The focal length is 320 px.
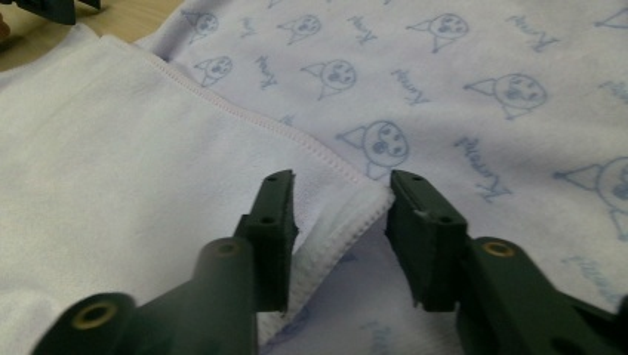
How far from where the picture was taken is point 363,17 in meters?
0.19

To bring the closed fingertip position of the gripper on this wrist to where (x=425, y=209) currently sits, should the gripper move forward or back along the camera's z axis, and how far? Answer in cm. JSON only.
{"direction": "back", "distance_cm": 3.6}

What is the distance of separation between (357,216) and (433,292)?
2.8 centimetres

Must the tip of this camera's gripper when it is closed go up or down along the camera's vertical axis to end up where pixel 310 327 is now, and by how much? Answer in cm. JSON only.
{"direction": "down", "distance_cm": 3.8}

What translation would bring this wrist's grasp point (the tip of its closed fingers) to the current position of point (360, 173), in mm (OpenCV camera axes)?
(9, -8, 12)

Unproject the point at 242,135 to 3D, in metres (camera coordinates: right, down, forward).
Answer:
(-0.038, -0.022, 0.172)

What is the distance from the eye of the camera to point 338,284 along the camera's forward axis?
99 millimetres

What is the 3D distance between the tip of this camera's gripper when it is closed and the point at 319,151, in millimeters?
35

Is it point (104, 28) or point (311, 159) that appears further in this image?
point (104, 28)

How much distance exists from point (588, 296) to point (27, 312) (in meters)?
0.23

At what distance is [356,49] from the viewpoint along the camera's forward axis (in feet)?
0.57

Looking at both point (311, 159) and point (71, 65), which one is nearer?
point (311, 159)

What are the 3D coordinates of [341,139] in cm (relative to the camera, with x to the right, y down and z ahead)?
(1.2, -1.7, 14.3)

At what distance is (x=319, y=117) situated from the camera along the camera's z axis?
160 millimetres

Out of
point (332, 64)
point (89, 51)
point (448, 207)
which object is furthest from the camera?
point (89, 51)

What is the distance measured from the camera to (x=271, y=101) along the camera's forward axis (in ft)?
0.59

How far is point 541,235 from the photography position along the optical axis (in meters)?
0.09

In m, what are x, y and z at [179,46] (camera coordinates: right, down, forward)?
(-0.101, -0.098, 0.241)

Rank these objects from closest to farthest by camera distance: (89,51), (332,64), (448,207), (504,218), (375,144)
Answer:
(448,207) < (504,218) < (375,144) < (332,64) < (89,51)

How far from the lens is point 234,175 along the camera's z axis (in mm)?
161

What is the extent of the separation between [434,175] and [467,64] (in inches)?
2.36

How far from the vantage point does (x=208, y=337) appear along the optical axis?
48mm

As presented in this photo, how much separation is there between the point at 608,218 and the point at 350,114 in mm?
98

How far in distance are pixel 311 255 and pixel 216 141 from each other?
106 millimetres

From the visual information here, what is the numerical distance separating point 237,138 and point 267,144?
0.065ft

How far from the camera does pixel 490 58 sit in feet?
0.45
